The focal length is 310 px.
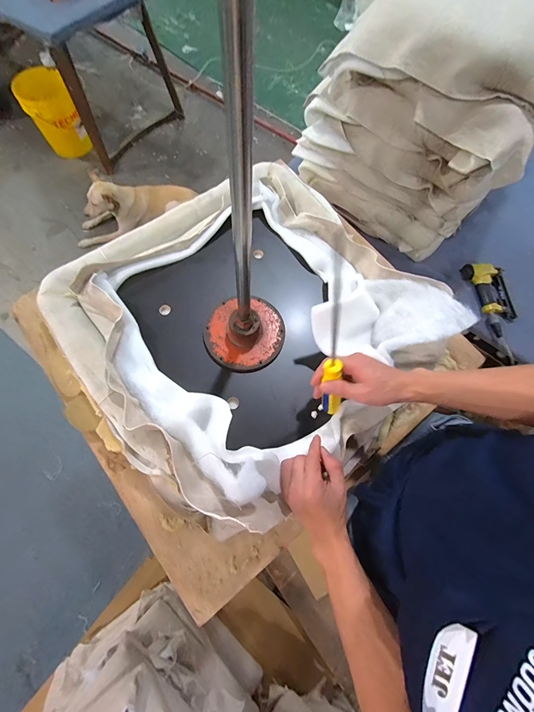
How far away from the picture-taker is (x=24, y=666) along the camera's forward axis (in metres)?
1.23

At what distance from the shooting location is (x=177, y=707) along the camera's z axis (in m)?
0.70

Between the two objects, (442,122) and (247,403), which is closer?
(247,403)

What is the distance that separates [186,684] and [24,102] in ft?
9.55

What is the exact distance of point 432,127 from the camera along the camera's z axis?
0.72m

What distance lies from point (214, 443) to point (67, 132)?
249.4cm

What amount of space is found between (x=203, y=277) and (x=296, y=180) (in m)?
0.32

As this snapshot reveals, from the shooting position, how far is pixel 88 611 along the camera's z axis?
1.29m

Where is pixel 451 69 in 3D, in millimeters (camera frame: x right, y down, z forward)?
(387, -601, 645)

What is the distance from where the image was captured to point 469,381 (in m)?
0.38

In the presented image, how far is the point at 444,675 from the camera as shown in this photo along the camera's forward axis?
18.8cm

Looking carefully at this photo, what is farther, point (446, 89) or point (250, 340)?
point (446, 89)

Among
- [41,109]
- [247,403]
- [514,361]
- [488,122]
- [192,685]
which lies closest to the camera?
[247,403]

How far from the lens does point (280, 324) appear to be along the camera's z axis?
0.57m

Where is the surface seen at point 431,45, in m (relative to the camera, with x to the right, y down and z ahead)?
(0.343, -0.646, 0.640)

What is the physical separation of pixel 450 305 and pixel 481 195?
0.51 m

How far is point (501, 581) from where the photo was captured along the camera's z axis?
0.19m

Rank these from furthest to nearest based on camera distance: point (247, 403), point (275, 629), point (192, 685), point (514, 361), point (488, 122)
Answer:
1. point (275, 629)
2. point (514, 361)
3. point (192, 685)
4. point (488, 122)
5. point (247, 403)

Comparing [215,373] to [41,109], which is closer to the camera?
[215,373]

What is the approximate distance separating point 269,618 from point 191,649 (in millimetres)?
442

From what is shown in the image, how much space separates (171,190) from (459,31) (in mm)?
1691

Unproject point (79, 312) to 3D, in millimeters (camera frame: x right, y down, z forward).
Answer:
(-337, -78, 552)

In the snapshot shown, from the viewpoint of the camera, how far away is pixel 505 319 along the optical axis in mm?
986
